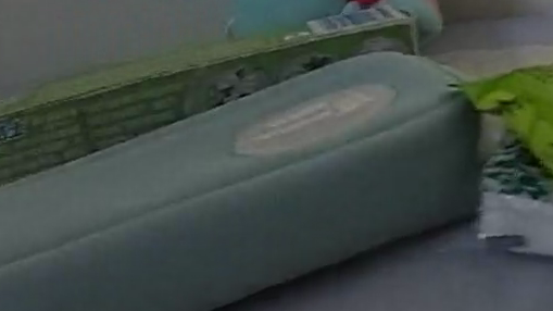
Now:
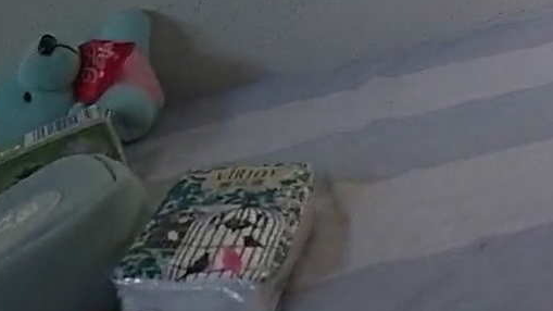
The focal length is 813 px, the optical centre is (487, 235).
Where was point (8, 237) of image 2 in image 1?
[336, 125]
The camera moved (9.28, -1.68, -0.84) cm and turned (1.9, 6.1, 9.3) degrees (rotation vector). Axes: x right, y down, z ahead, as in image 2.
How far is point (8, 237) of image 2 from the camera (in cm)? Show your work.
Match in image 1: (336, 125)
Lens distortion: too large to triangulate
Estimated depth: about 25.4 cm
